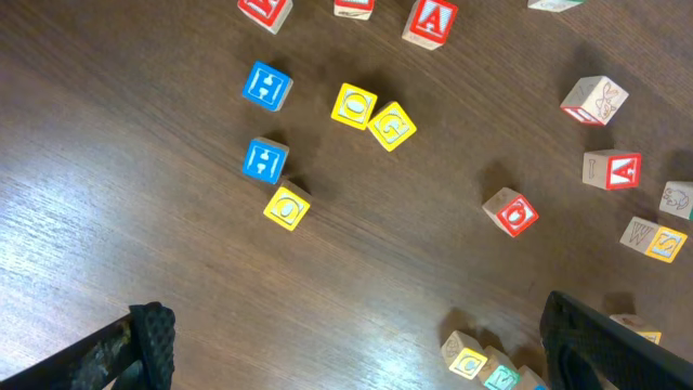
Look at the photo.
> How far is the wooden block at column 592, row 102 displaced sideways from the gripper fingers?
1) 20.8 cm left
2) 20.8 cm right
2) 20.8 cm right
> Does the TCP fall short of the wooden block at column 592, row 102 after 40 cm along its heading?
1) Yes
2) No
2) No
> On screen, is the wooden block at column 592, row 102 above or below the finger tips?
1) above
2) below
1) above
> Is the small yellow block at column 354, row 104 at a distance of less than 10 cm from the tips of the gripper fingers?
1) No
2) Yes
1) No
